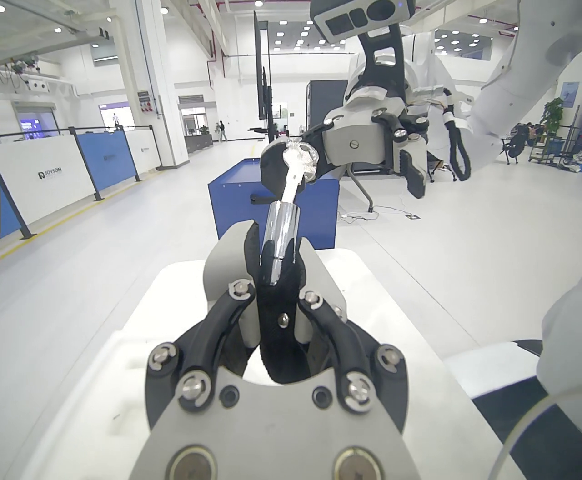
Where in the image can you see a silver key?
(299,159)

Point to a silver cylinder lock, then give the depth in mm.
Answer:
(283, 227), 125 mm

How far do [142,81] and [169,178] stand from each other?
2300 millimetres

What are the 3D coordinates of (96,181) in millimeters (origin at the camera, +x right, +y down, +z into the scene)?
(-3126, -1078, 3592)

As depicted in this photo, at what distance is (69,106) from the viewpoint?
15.477 ft

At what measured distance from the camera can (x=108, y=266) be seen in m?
1.786

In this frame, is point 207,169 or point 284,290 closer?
point 284,290

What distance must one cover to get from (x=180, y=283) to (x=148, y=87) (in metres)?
6.224

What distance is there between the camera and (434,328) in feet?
3.762

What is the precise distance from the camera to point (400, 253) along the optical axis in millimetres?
1821

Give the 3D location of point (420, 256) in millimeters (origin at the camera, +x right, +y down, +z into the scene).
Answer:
(1166, 105, 1756)

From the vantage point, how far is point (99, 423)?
26.1 centimetres

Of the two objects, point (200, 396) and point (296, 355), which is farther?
point (296, 355)

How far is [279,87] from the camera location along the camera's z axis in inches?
232.45

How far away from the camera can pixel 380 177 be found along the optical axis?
13.254ft

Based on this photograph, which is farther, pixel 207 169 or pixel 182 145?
pixel 182 145

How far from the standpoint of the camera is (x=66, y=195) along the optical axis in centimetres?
299.8

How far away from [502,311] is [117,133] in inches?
231.92

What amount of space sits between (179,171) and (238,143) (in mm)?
2472
